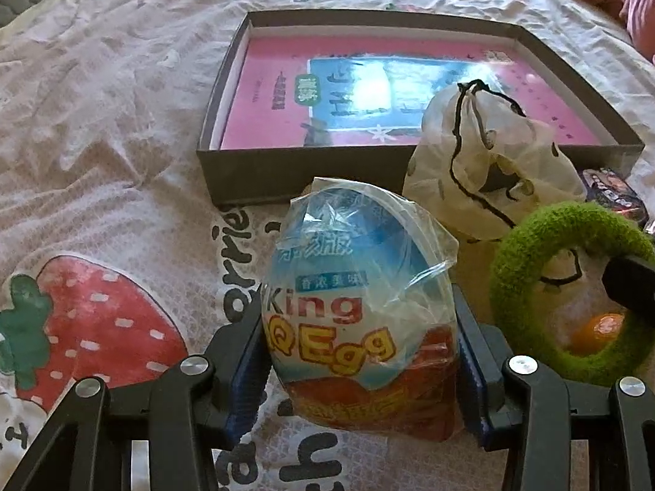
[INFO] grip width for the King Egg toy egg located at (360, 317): 4.6 cm
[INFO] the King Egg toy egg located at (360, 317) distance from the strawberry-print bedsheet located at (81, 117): 27.7 cm
